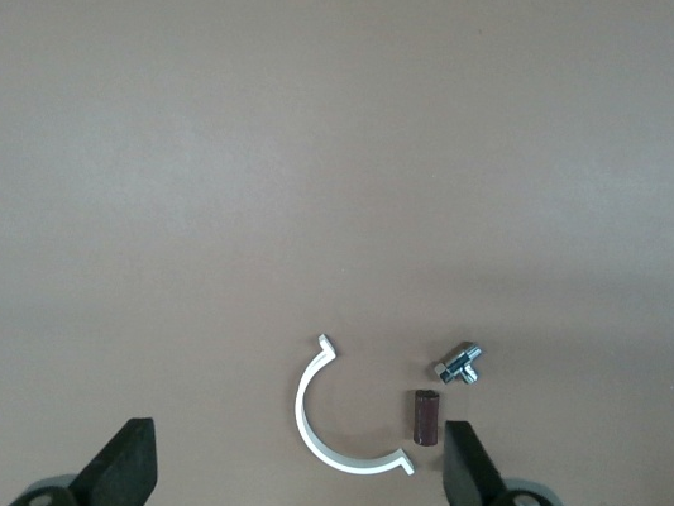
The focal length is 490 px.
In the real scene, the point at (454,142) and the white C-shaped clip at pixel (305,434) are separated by 393 mm, point to point.
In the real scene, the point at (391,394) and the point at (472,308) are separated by 146 mm, point to point.
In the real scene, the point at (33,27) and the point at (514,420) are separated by 754 mm, point to point.
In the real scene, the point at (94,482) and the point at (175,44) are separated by 571 mm, point to point.
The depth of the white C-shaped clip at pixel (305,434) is 588 mm.
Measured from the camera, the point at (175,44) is 580 mm away.
